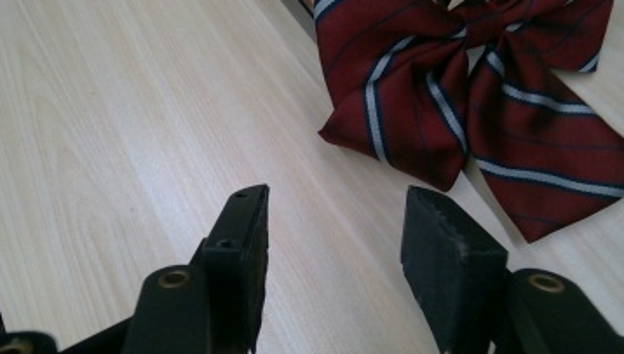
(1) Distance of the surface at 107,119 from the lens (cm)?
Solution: About 22.3 cm
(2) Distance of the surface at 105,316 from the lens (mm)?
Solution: About 193 mm
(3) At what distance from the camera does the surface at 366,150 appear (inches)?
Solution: About 6.7 in
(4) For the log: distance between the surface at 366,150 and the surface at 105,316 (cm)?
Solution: About 16.0 cm
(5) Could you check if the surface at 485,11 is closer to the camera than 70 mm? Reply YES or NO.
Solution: NO
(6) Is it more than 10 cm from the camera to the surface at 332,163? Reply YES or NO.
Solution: YES
